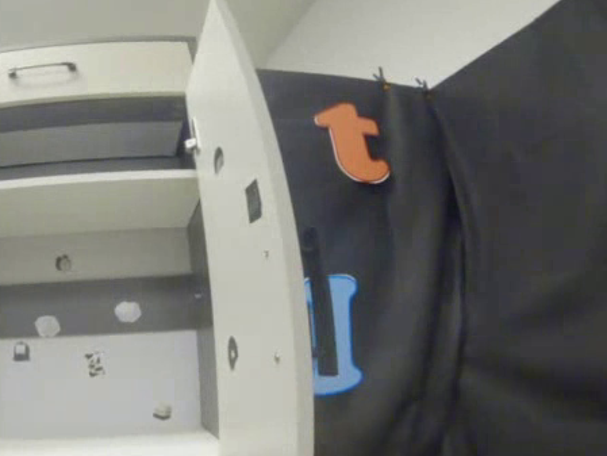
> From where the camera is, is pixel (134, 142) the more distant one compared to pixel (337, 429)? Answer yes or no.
No.
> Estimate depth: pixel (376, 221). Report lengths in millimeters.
Approx. 1124 mm.
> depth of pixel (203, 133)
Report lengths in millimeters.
Approx. 582 mm.
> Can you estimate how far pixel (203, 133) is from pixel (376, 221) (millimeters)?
Approx. 642 mm.
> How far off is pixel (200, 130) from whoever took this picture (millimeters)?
Approx. 600 mm.
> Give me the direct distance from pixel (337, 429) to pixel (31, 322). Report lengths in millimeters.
Approx. 746 mm.
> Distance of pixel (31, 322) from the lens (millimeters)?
Approx. 669 mm.
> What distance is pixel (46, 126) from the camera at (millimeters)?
Approx. 613 mm.
